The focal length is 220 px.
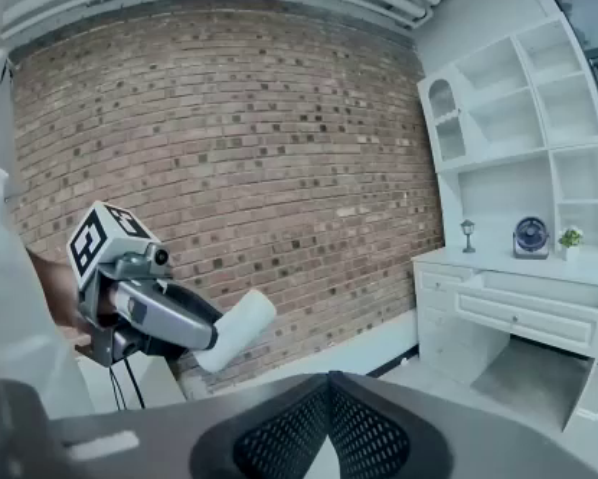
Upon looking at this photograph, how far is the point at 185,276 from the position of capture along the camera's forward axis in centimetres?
91.6

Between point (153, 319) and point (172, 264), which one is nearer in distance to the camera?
point (153, 319)

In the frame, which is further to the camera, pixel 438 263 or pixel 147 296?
pixel 438 263

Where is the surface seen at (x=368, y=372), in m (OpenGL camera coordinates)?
(0.421, -0.836, -1.162)

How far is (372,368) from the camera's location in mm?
1169

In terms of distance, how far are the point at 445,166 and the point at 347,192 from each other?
2.221ft

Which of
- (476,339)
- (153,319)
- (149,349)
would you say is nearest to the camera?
(153,319)

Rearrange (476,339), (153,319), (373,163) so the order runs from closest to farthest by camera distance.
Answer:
(153,319) < (476,339) < (373,163)

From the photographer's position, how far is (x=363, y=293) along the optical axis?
3.949ft

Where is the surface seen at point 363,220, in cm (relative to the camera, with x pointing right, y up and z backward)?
(36.5, 11.6, -120.5)

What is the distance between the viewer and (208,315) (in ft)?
0.68

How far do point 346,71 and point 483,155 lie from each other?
3.128 feet

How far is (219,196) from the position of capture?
97.1cm

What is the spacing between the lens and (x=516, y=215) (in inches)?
38.03

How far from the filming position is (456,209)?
4.237 feet

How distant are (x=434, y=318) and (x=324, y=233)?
804 millimetres

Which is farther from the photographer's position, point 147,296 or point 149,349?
point 149,349

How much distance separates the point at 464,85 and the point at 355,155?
837mm

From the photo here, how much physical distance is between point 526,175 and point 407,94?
38.43 inches

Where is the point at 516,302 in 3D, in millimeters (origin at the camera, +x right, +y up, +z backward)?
(686, -179, -470)

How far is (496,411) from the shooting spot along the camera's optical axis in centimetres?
60.5

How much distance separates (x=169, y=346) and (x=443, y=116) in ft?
5.29

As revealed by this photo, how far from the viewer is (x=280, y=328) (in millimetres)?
1043
